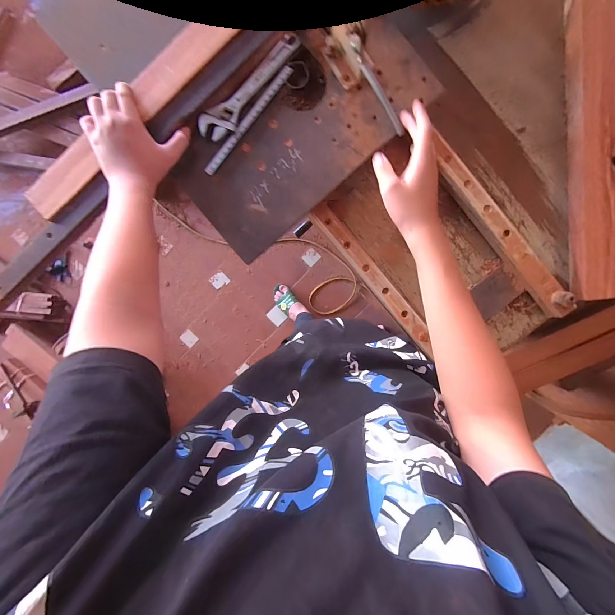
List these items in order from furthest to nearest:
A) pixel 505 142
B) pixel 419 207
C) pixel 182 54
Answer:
pixel 505 142 > pixel 182 54 > pixel 419 207

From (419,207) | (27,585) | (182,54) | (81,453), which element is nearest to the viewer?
(27,585)

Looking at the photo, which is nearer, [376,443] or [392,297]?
[376,443]

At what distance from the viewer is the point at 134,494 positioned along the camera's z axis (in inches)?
6.99

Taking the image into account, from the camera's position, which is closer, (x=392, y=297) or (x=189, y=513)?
(x=189, y=513)

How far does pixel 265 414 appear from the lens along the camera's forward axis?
0.897 feet

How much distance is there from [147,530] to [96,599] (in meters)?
0.031

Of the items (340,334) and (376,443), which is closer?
(376,443)

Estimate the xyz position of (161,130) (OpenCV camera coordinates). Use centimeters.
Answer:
(-21.6, -26.2, 42.5)

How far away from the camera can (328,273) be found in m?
1.308

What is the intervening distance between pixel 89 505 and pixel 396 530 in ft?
0.608

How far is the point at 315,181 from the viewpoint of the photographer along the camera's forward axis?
1.479 feet

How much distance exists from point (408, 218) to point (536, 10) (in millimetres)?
464

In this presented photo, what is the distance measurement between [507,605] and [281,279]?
1213mm

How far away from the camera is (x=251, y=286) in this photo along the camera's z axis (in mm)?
1313

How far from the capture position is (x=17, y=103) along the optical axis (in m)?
1.293

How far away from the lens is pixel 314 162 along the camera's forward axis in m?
0.449

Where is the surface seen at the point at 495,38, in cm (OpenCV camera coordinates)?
(31.0, -44.3, 47.4)

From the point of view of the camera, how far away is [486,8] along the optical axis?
1.542 feet

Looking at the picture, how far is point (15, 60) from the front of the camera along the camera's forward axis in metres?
1.333

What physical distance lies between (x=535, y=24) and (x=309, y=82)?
14.90 inches

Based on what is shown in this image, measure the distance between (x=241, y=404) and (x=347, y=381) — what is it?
0.414ft

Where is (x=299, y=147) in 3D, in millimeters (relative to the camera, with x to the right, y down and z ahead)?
(-13, -248, 446)
